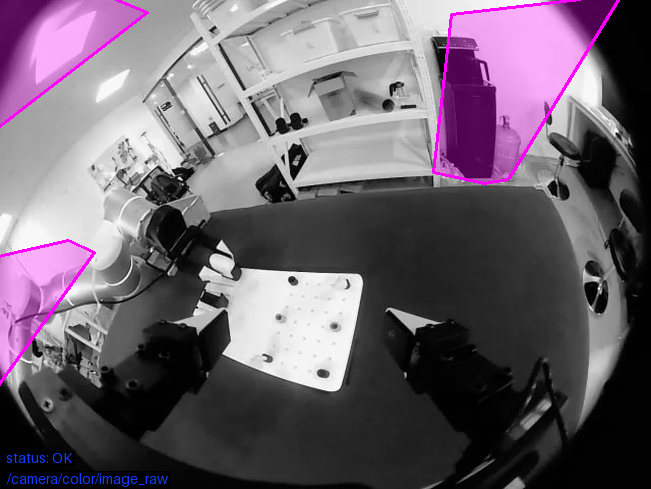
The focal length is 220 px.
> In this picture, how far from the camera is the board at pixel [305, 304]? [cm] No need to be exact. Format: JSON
{"estimate_cm": 29}
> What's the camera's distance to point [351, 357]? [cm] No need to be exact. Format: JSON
{"estimate_cm": 22}
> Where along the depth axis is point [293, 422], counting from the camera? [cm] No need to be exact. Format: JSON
{"estimate_cm": 19}
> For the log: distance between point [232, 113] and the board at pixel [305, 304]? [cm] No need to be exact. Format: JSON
{"estimate_cm": 397}
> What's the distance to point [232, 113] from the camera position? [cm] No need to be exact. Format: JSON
{"estimate_cm": 318}
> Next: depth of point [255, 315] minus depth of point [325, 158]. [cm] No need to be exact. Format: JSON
{"estimate_cm": -148}
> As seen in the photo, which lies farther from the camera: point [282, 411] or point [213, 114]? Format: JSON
{"estimate": "point [213, 114]"}
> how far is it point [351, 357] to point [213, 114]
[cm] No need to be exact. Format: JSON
{"estimate_cm": 431}
